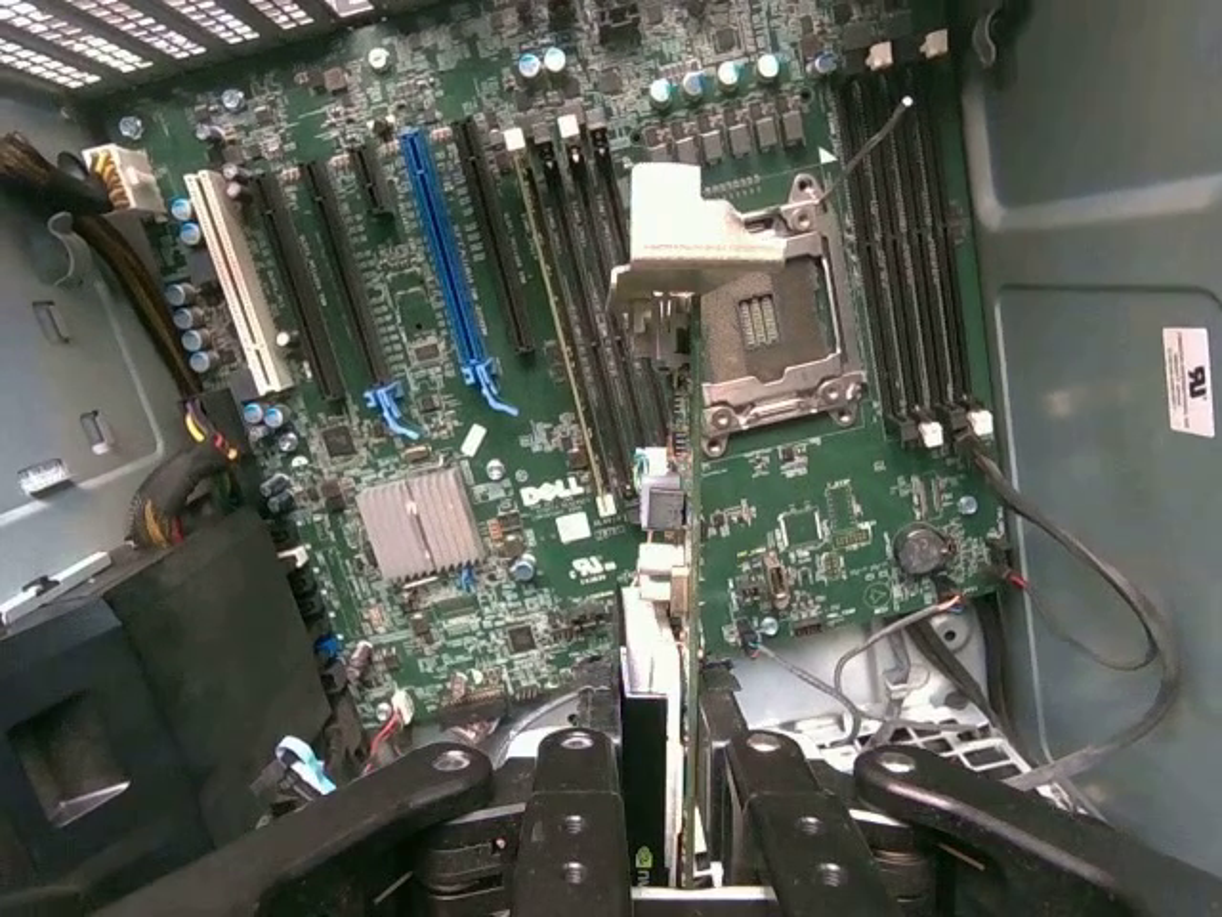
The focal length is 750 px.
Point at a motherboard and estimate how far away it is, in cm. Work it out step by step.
Position in the image: (392, 209)
Edges: (244, 420), (970, 231)
Size in the image = sqrt((970 - 244)**2 + (420 - 231)**2) = 750 px
True size ~ 30.6 cm
Distance = focal length * true size / size in the image = 750 * 30.6 / 750 = 30.6 cm
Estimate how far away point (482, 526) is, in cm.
32.7
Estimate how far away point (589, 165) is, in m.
0.288
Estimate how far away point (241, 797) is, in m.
0.247
